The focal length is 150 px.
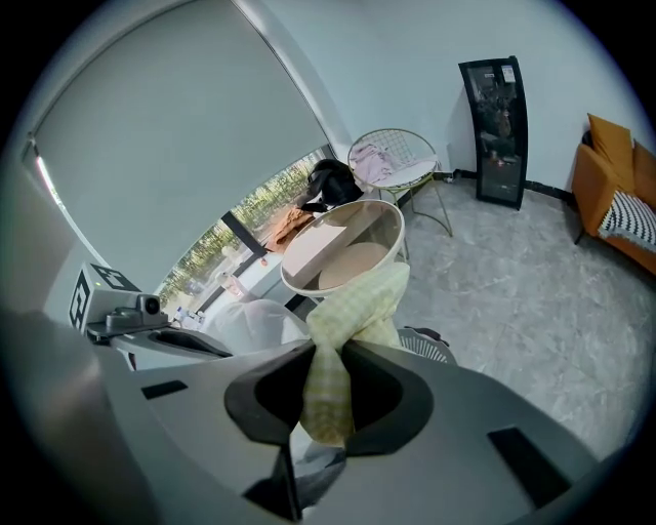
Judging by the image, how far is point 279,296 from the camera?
1022 millimetres

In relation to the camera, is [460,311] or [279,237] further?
[279,237]

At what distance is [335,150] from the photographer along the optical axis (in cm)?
104.1

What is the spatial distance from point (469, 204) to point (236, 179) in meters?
1.734

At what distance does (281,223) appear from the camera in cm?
101.5

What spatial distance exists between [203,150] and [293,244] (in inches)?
31.12

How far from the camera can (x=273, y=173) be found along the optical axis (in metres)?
0.887

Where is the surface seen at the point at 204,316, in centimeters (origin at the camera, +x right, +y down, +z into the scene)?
(-95.4, 39.9, 94.7)

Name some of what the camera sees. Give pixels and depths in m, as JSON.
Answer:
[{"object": "cloth", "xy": [361, 307], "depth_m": 0.102}]

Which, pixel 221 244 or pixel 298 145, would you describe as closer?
pixel 298 145

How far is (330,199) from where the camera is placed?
3.283 feet

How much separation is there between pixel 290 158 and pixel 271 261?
71.3 cm

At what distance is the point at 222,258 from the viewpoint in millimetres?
1301

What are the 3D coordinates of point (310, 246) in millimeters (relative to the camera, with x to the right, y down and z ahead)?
(-120, -101, 900)

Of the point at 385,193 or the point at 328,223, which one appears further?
the point at 385,193

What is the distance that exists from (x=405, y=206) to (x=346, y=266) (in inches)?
37.98

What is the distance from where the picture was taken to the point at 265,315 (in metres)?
0.645

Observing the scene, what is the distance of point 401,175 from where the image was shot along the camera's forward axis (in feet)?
2.576
